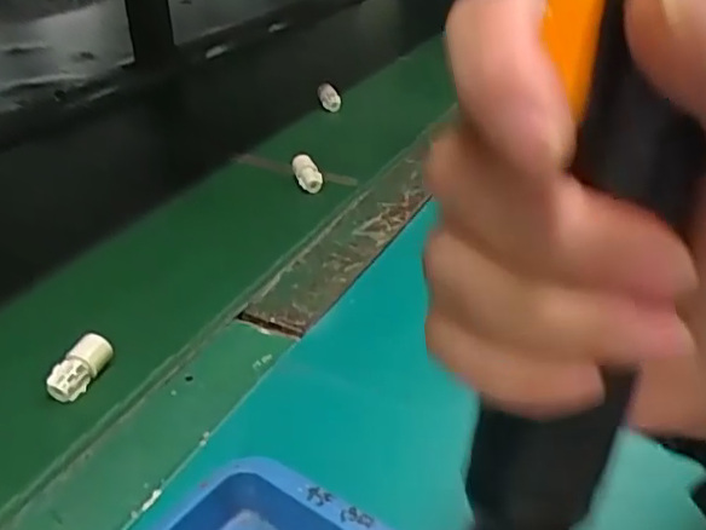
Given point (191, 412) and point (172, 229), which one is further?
point (172, 229)

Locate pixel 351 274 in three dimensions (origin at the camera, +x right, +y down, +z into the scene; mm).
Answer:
(-1, 6, 496)

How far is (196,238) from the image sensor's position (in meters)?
0.63

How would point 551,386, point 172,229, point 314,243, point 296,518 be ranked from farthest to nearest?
point 172,229 > point 314,243 > point 296,518 > point 551,386

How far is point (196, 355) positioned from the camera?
42.2 centimetres

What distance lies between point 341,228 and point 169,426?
0.23 meters

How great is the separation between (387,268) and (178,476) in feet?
0.71

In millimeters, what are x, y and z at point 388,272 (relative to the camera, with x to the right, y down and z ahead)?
(25, 6, 498)

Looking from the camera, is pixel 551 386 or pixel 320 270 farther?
pixel 320 270

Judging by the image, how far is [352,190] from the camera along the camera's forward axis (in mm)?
624

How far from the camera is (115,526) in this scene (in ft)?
1.05

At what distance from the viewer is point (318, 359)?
416 millimetres

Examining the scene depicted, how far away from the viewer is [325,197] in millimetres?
619

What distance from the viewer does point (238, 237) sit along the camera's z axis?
2.036 feet

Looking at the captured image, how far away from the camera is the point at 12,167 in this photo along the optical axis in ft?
2.59

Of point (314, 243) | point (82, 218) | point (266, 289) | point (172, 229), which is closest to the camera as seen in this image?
point (266, 289)

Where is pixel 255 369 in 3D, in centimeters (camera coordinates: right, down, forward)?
(-5.7, 6.1, 41.0)

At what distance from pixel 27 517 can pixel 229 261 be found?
0.32 metres

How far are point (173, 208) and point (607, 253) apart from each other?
55.3cm

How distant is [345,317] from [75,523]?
0.20 metres

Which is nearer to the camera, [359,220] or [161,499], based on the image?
[161,499]

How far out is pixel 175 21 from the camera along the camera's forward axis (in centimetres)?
94.3
